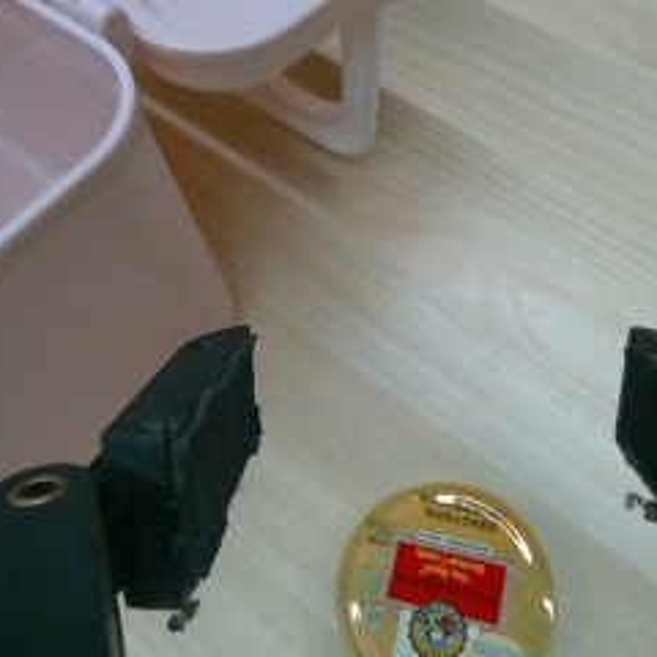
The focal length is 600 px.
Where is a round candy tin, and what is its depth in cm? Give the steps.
Location: (444, 587)
Opposite edges: (343, 570), (548, 570)
Size in pixels = 548 − 343 = 205 px
True size ≈ 6.5 cm
Distance = focal length × true size ÷ size in pixels = 600 × 6.5 ÷ 205 = 19.0 cm
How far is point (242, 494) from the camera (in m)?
0.222
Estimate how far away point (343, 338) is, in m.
0.247
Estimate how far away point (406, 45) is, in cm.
31.3
